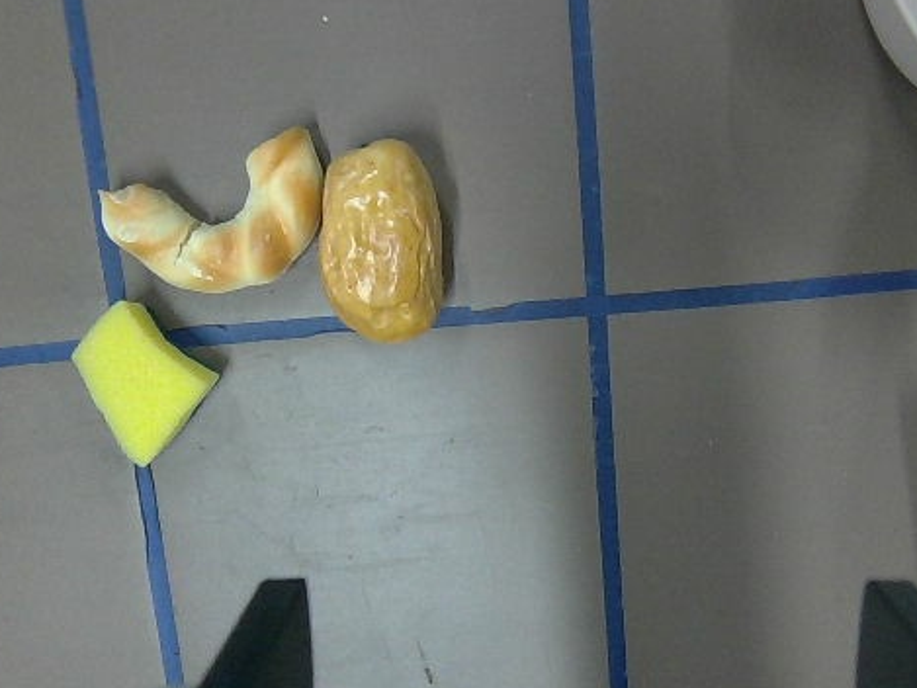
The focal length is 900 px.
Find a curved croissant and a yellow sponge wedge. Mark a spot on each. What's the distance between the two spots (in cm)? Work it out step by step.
Curved croissant: at (249, 249), depth: about 41.4 cm
Yellow sponge wedge: at (147, 386), depth: about 42.5 cm
Difference across the image: about 8.1 cm
Depth difference = 42.5 - 41.4 = 1.1 cm
Straight-line distance = sqrt(difference across the image^2 + depth difference^2) = sqrt(8.1^2 + 1.1^2) = 8.2 cm
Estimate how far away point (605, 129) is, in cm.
43.6
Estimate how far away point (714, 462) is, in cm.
46.1
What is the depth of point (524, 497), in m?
0.462
